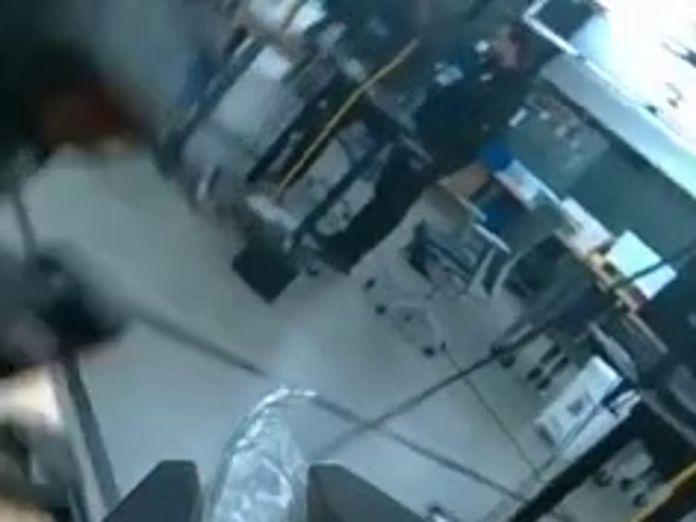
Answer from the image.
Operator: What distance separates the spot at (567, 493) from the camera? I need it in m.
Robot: 4.41m.
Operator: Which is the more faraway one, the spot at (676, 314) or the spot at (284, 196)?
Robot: The spot at (284, 196).
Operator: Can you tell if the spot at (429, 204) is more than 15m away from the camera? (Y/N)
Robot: N.
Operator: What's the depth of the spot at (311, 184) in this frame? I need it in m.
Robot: 5.29m.
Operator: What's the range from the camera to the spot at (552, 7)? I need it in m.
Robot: 5.48m.
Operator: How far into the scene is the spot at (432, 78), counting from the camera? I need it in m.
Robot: 5.11m.
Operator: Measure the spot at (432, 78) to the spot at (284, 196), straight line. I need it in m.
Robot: 0.97m.
